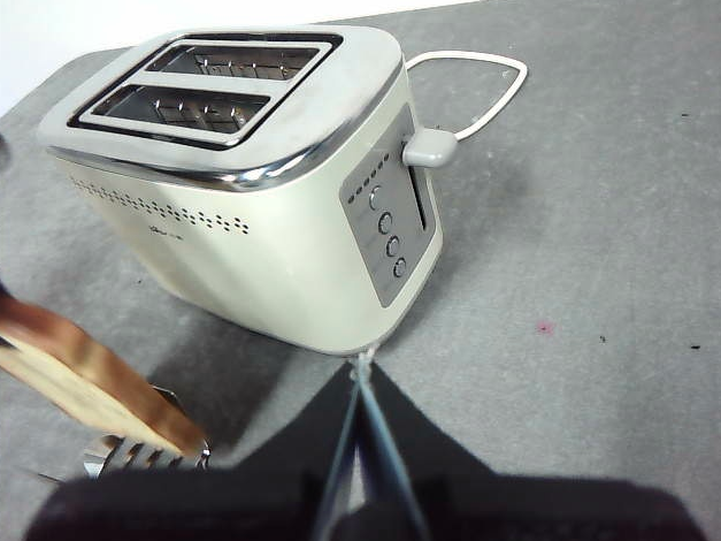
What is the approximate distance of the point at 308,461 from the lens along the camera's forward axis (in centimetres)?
8.2

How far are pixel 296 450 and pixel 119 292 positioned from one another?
47.2 centimetres

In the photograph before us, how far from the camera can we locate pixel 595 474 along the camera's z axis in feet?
0.945

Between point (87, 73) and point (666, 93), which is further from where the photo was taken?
point (87, 73)

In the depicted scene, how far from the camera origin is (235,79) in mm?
316

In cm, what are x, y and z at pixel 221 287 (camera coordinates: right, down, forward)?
(-9.6, 1.2, 36.0)

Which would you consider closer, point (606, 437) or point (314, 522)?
point (314, 522)

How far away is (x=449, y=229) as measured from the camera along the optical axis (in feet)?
1.449

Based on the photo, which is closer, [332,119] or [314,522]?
[314,522]

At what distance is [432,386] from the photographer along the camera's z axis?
350 mm

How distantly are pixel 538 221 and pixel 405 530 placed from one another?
37.8cm

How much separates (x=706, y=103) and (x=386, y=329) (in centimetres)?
35.9

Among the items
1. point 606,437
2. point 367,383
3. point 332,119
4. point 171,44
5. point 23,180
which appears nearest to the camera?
point 367,383

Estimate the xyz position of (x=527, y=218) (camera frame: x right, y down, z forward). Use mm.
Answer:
(137, -43, 426)

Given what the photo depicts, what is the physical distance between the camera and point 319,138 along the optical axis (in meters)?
0.258

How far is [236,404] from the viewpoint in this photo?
0.382 metres

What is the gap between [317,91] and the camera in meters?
0.284

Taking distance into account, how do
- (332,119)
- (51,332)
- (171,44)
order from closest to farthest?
(51,332), (332,119), (171,44)

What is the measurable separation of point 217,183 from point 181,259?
118 millimetres

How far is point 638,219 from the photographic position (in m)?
0.394

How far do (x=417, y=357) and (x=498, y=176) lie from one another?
0.197m

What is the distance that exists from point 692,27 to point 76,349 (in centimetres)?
63.0

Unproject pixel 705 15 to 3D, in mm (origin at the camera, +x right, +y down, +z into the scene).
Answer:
(366, -271, 541)
